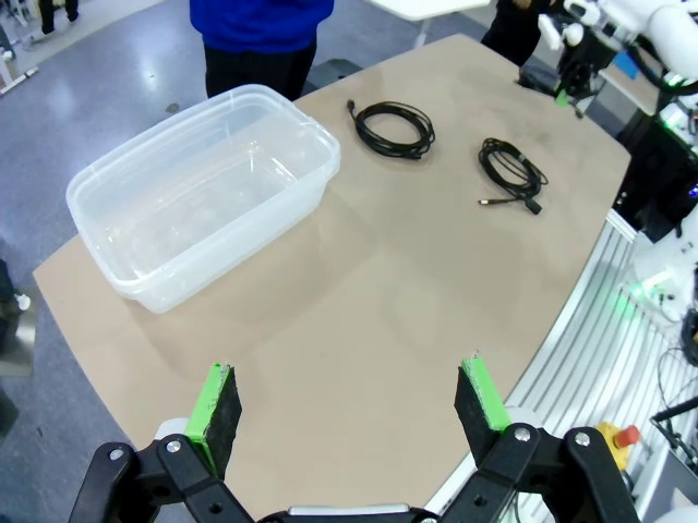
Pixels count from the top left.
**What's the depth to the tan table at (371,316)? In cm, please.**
Looks like 51.0 cm.

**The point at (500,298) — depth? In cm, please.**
Approximately 55.5 cm.

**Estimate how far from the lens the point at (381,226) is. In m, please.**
Around 0.584 m.

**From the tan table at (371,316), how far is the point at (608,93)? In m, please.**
roughly 3.681 m

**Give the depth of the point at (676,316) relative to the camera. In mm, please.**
Maybe 738 mm.

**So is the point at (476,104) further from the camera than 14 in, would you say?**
yes

